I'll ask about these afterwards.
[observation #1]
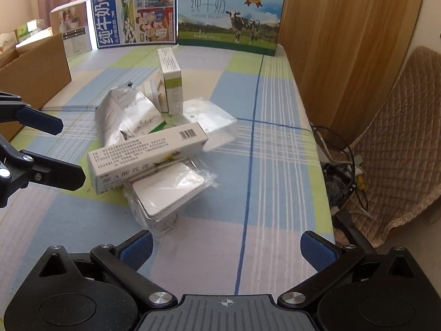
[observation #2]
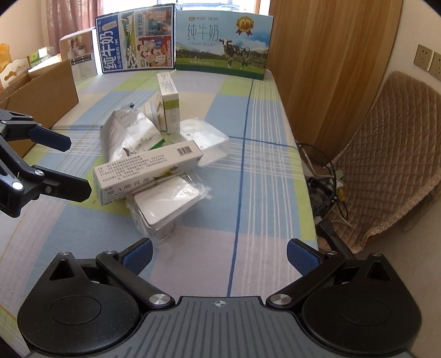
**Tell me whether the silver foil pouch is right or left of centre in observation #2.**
left

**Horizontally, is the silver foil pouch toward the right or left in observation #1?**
left

